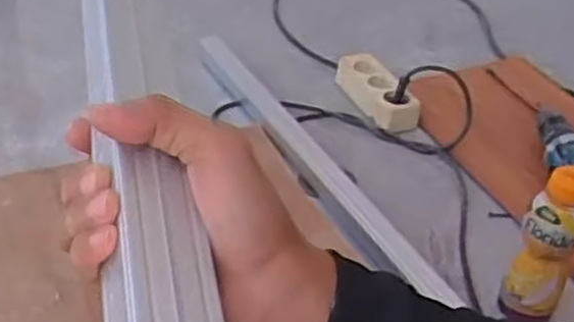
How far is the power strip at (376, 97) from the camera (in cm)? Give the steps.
Endpoints: (343, 55), (413, 130)
Real size ≈ 14.8 cm
Size in pixels = √((413 - 343)² + (130 - 55)²) = 103 px
Focal length ≈ 780 px
Depth = focal length × real size / size in pixels = 780 × 14.8 / 103 = 112.1 cm
